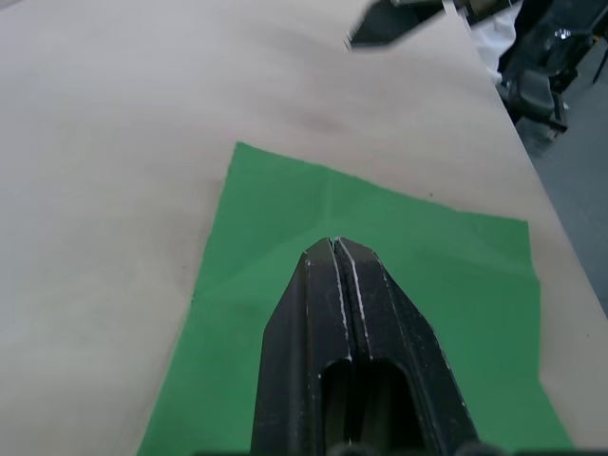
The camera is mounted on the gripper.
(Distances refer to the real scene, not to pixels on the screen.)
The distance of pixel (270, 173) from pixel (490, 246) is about 0.126 m.
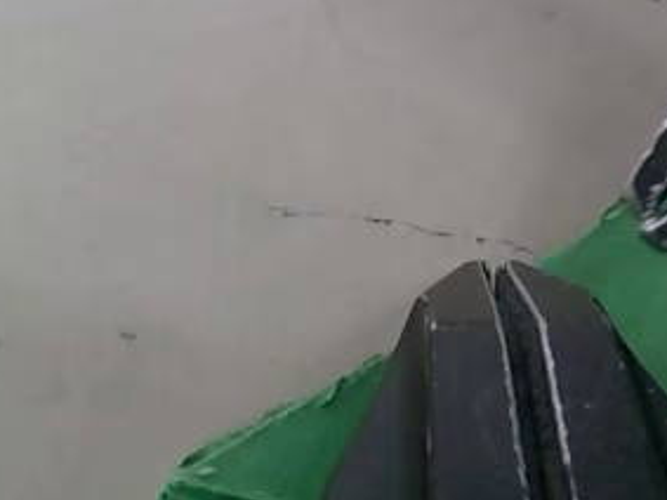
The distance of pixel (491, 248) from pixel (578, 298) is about 0.024 m.
